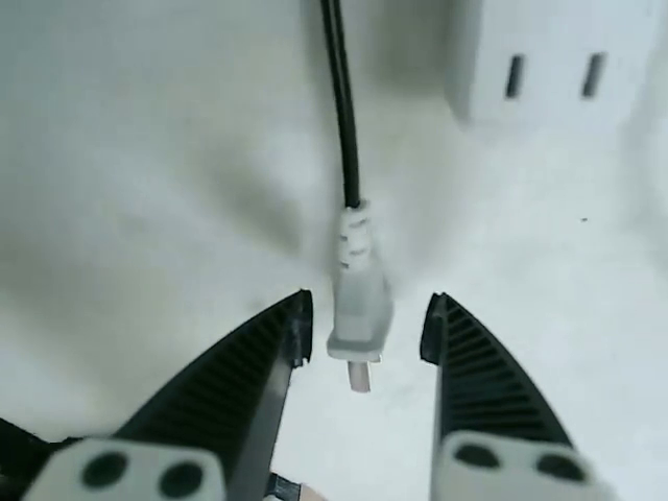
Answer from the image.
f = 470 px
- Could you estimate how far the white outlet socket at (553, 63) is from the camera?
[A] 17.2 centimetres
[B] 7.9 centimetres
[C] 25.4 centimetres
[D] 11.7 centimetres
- B
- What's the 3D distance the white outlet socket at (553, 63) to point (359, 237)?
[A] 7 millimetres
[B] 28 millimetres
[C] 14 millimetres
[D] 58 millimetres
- D
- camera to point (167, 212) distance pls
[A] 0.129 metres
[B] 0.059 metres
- A
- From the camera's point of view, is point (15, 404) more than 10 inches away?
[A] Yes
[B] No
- B
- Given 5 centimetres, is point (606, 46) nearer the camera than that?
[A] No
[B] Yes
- A
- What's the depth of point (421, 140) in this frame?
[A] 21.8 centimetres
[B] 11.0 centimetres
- B
